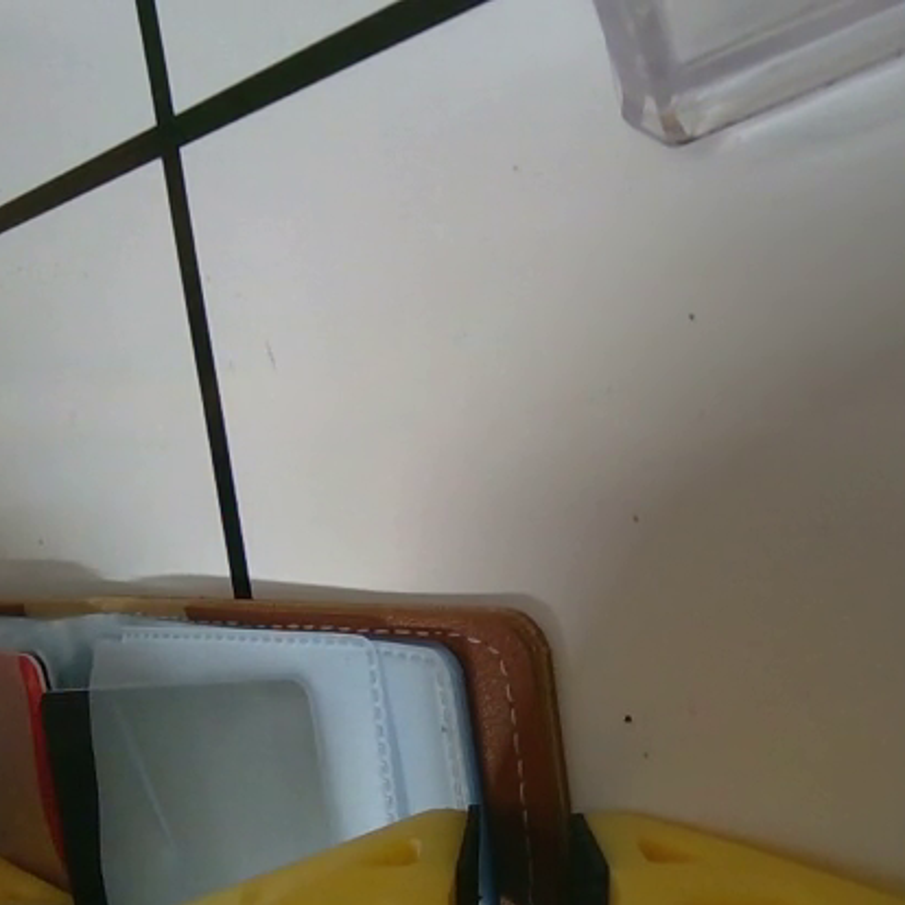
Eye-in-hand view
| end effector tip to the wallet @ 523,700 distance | 0.7 inches |
